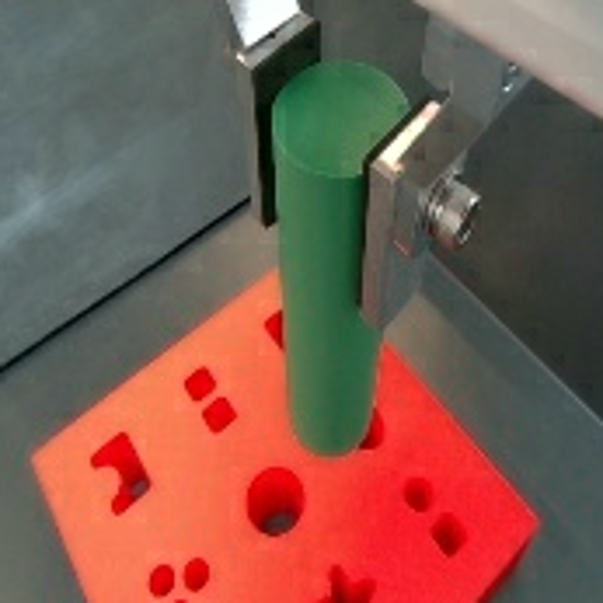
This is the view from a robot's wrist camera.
how far between the red block near (287, 555) and the green cylinder peg near (332, 259)
Reply in plain English. -> The distance is about 21.4cm.
What is the Euclidean distance between the spot at pixel (179, 249) and the spot at pixel (217, 514)? Reply in plain English. -> 24.8cm
What's the 3D distance the spot at pixel (50, 500) to the spot at pixel (263, 420)? Reply in plain English. -> My estimate is 13.8cm.
Find the distance between the spot at pixel (336, 155) and the camera. Reply in plain English. -> Estimated at 11.9cm.
